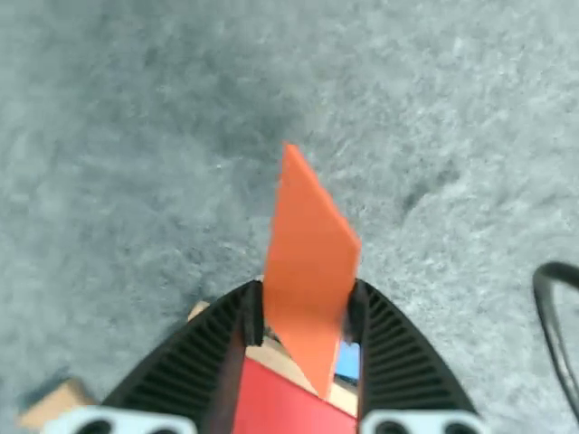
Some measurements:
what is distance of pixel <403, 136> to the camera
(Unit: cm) 17.6 centimeters.
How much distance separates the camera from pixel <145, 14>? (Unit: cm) 17.5 centimeters.
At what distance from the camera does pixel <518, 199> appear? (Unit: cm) 17.6 centimeters.
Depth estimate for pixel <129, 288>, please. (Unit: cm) 18.9 centimeters.
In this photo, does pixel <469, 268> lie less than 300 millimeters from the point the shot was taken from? Yes.
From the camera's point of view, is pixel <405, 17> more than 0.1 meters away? Yes.
